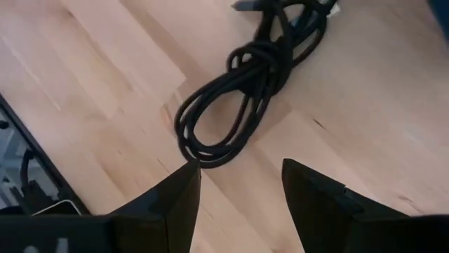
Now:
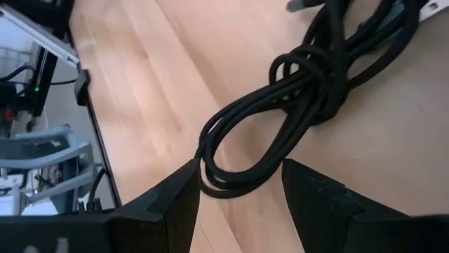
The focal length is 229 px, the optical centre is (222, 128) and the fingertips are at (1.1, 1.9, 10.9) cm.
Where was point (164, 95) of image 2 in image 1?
[105, 56]
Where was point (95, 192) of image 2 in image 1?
[27, 176]
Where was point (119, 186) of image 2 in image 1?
[58, 162]
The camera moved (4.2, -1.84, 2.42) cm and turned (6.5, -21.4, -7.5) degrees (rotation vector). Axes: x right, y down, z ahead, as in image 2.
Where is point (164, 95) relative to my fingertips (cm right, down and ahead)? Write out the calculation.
In image 1: (105, 56)
Lens distortion: small
With the camera's turn undone = (105, 56) rotated by (-6.5, 21.4, 7.5) degrees = (208, 82)
Parallax in x = 208 - 164 = 44 px
Pixels from centre = 208 - 222 = -14 px
Depth = (focal length * move right - pixels from centre * move ahead) / parallax = (229 * 4.2 - (-14) * 2.42) / 44 = (961.8 - (-33.88)) / 44 = 995.68 / 44 = 22.6 cm
Right of the camera = (x - centre x) * depth / focal length = (164 - 222) * 22.6 / 229 = -5.7 cm
Down from the camera = (y - centre y) * depth / focal length = (95 - 128) * 22.6 / 229 = -3.3 cm
Offset = (right, down, depth) - fingertips = (-5.7, -3.3, 22.6) - (1.1, 1.9, 10.9) = (-6.8, -5.2, 11.7) cm
Between the fingers? no
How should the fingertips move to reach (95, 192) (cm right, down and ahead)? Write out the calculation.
In image 1: (27, 176)
Lens distortion: small
With the camera's turn undone = (27, 176) rotated by (-6.5, 21.4, 7.5) degrees = (136, 175)
Parallax in x = 136 - 95 = 41 px
Pixels from centre = 136 - 222 = -86 px
Depth = (focal length * move right - pixels from centre * move ahead) / parallax = (229 * 4.2 - (-86) * 2.42) / 41 = (961.8 - (-208.12)) / 41 = 1169.92 / 41 = 28.5 cm
Right of the camera ~ -16.0 cm
Down from the camera ~ 8.1 cm
Offset = (right, down, depth) - fingertips = (-16.0, 8.1, 28.5) - (1.1, 1.9, 10.9) = (-17.1, 6.2, 17.6) cm
Between the fingers? no
